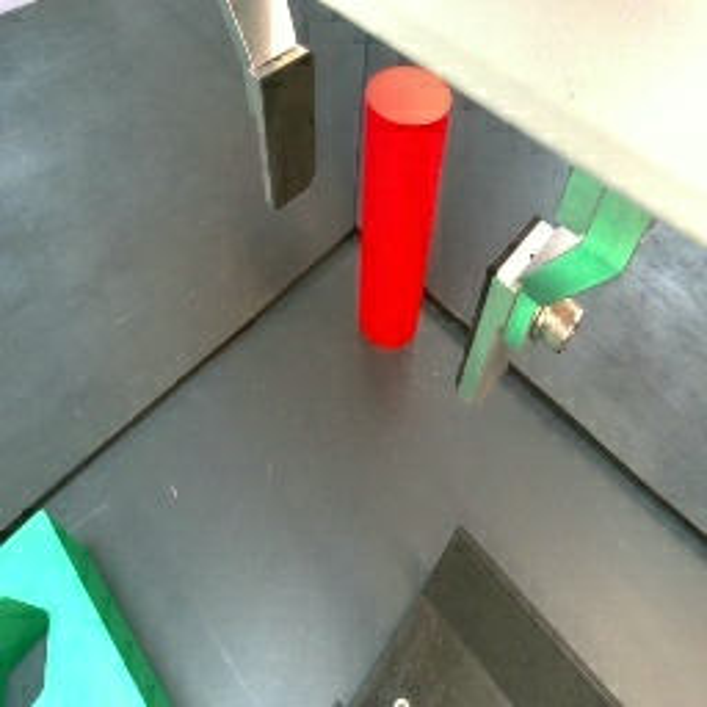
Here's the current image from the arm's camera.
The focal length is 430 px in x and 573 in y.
Figure out whether the tabletop @ (x=222, y=470) or the spot at (x=495, y=633) is nearer the camera.
the spot at (x=495, y=633)

Estimate how far from the lens the spot at (x=106, y=399) is. Measure in inches. A rough figure will do.
roughly 12 inches

Which is the more faraway one, the spot at (x=415, y=236) or the spot at (x=534, y=78)?
the spot at (x=415, y=236)

Camera-wise, the spot at (x=260, y=675) or the spot at (x=236, y=316), which is closer?
the spot at (x=260, y=675)

What distance separates the spot at (x=448, y=451) from the camera (inches)? A rough figure will do.
roughly 12 inches

